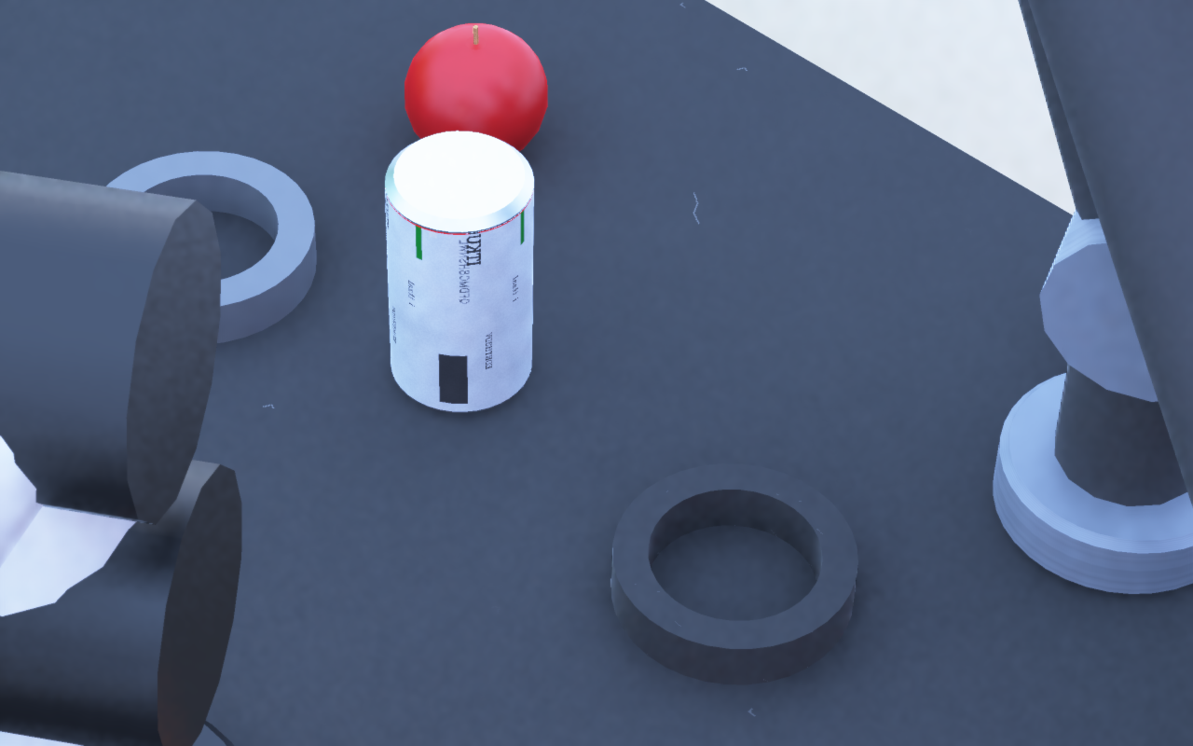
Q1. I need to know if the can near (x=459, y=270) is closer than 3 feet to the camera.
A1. No

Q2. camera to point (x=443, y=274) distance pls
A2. 4.6 feet

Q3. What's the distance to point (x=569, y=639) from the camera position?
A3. 4.5 feet

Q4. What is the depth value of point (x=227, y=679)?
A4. 4.4 feet

